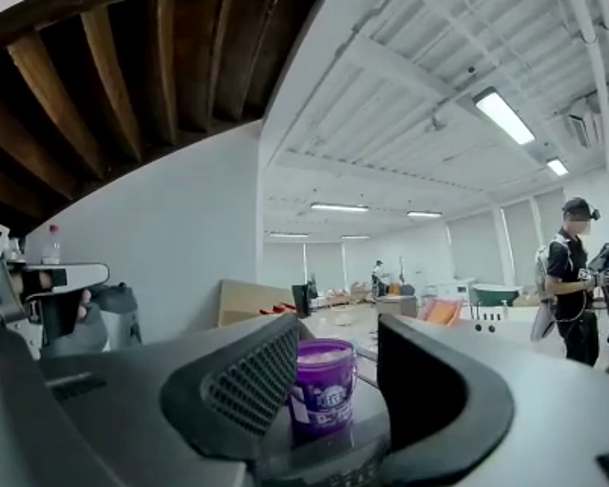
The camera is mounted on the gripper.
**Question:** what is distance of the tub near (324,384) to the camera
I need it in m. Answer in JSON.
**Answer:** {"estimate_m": 0.40}

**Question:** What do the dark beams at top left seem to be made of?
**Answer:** They seem to be made of wood.

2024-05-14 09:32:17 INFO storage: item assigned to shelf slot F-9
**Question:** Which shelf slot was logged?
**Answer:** The logged shelf slot was F-9.

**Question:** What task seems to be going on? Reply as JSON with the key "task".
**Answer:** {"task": "picking up a small bucket with a gripper"}

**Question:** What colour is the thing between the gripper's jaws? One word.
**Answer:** Purple

